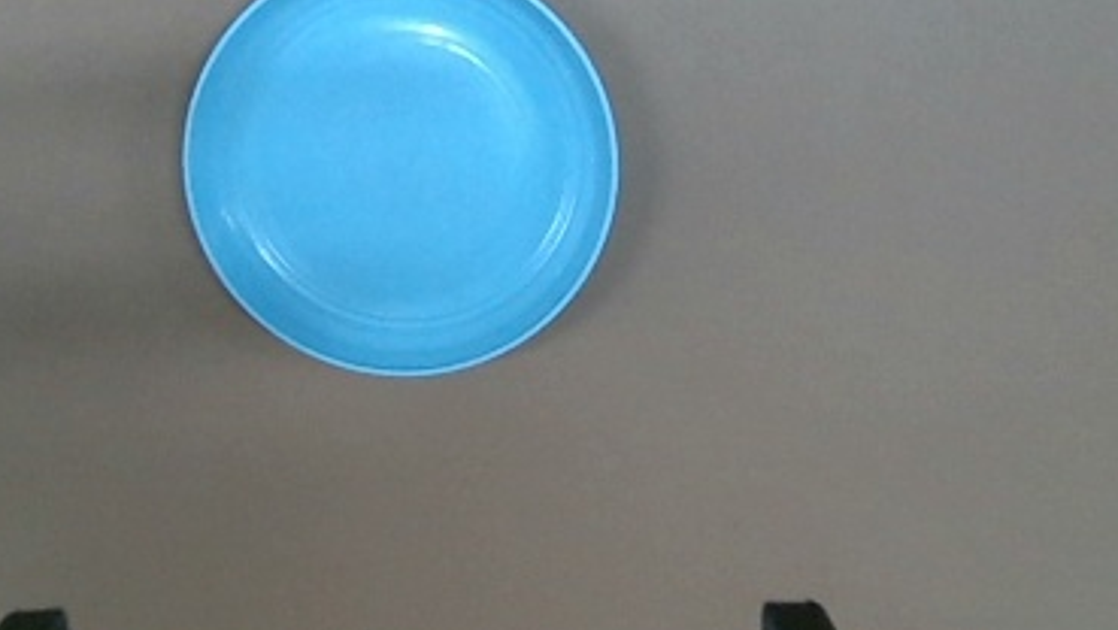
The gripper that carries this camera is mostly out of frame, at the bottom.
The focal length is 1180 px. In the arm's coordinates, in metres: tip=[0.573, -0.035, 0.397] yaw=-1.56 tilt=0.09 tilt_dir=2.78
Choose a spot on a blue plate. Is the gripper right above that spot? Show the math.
Blue plate: pixel (401, 159)
Spot straight below the gripper: (493, 155)
Offset right in the image ≈ -0.043 m
Offset up in the image ≈ -0.002 m
Image right, in the arm's axes = (cos(yaw), sin(yaw)) = (cos(-1.56), sin(-1.56)) = (0.011, -1.000)
Image up, in the arm's axes = (-sin(yaw), cos(yaw)) = (1.000, 0.011)
Move = offset right * image right + offset up * image up = -0.043 * (0.011, -1.000) + (-0.002) * (1.000, 0.011) = (-0.002, 0.043) m
New position = tip + move = (0.573, -0.035) + (-0.002, 0.043) = (0.571, 0.008) m
Length of the move = sqrt((-0.002)^2 + 0.043^2) = 0.043 m
Lined up (within 0.02 m)? 0.043 >= 0.02, so no
